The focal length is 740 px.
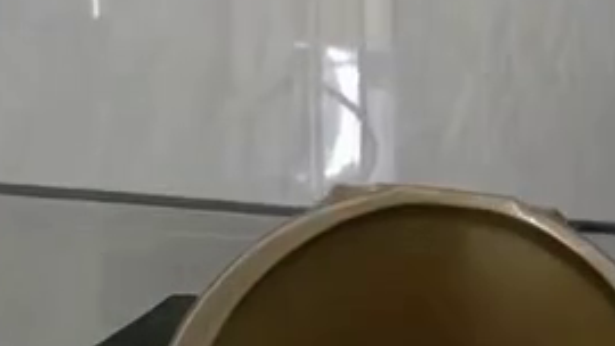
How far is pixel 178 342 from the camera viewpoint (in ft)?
0.26

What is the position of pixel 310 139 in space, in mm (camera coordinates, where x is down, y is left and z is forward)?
(-10, -1, 237)

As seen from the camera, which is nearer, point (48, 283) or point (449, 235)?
point (449, 235)

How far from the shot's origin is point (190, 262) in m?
0.23

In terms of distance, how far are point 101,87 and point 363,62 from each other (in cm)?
8.3

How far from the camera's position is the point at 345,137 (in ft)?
0.78

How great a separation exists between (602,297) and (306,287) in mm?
33

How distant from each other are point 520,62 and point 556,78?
0.01 meters

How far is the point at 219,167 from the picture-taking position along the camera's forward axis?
234mm

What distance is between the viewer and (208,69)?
235mm

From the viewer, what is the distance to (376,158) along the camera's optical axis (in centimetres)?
23.8

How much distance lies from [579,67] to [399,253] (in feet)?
0.62

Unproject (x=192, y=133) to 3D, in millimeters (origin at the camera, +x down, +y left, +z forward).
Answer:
(-12, 36, 233)

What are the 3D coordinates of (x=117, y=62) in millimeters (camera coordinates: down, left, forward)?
(-34, 59, 233)

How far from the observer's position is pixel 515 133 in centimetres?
24.3

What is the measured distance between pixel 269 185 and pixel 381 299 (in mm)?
156

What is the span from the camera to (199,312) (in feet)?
0.26

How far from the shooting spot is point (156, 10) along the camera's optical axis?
0.770ft

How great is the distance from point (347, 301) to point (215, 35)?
0.557 ft
